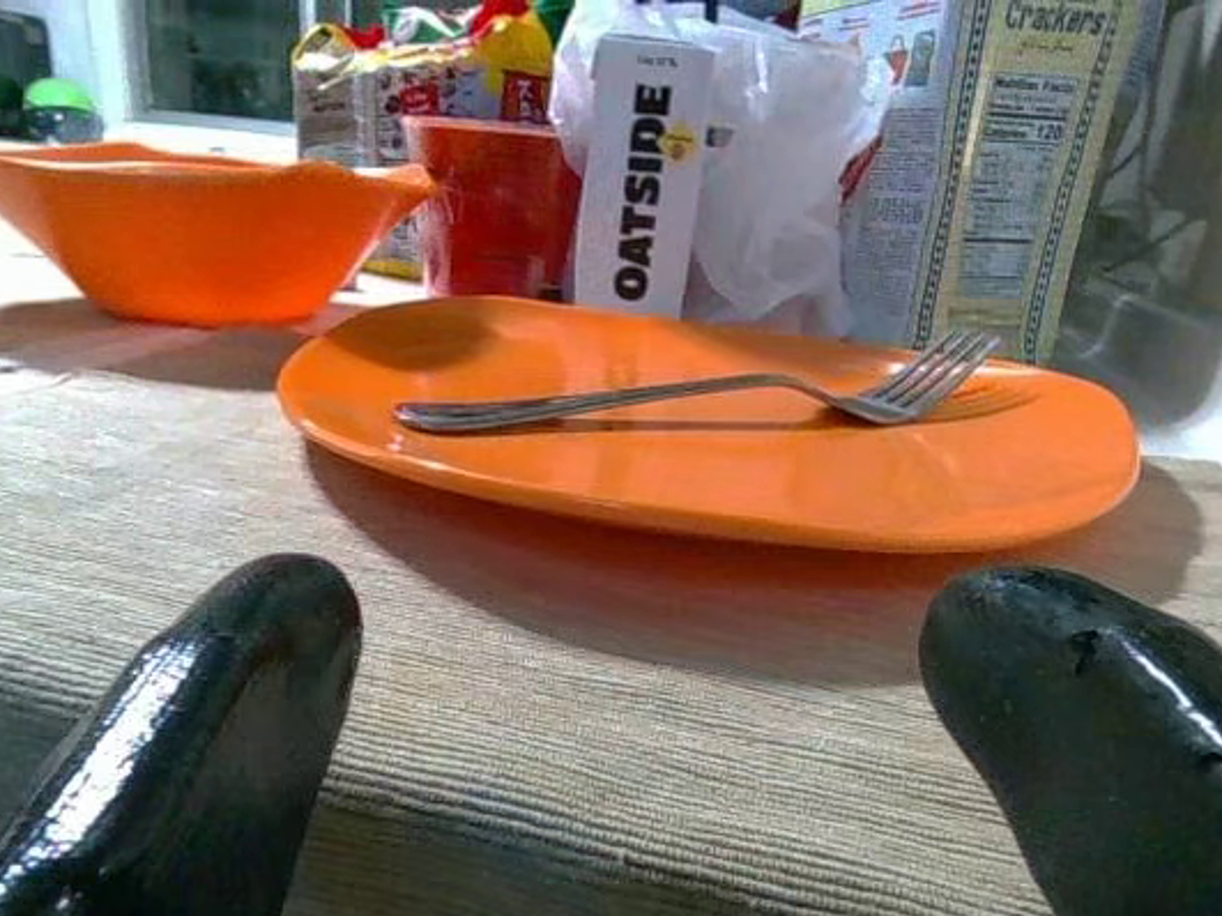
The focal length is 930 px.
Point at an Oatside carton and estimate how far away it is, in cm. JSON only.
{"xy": [638, 173], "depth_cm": 37.7}
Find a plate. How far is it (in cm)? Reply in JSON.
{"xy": [760, 452], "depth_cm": 24.4}
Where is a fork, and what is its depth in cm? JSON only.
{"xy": [889, 401], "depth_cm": 28.5}
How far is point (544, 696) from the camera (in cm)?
13.1
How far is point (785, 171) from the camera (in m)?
0.376
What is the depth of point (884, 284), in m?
0.407
